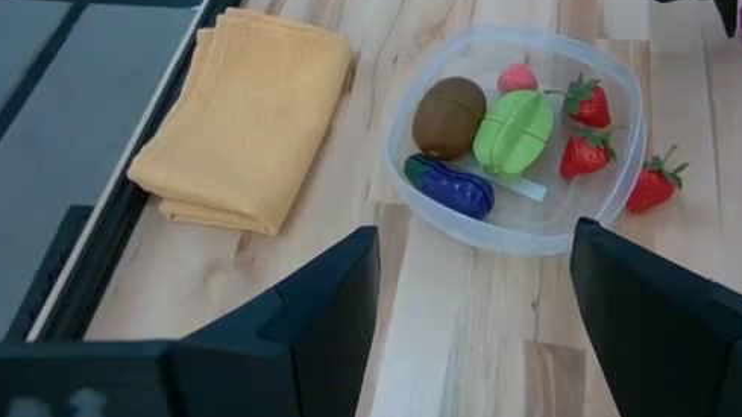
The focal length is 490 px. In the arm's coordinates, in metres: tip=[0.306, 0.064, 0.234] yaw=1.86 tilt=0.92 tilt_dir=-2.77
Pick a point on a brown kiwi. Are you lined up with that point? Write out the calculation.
Brown kiwi: at (449, 114)
Going straight down, the gripper lands at: (488, 391)
Offset right in the image ≈ -0.014 m
Offset up in the image ≈ 0.173 m
Image right, in the arm's axes = (cos(yaw), sin(yaw)) = (cos(1.86), sin(1.86)) = (-0.285, 0.958)
Image up, in the arm's axes = (-sin(yaw), cos(yaw)) = (-0.958, -0.285)
Move = offset right · image right + offset up · image up = -0.014 · (-0.285, 0.958) + 0.173 · (-0.958, -0.285) = (-0.162, -0.063) m
New position = tip + move = (0.306, 0.064) + (-0.162, -0.063) = (0.144, 0.001) m
Distance to move = √((-0.162)² + (-0.063)²) = 0.174 m
Lined up (within 0.02 m)? 0.174 ≥ 0.02, so no
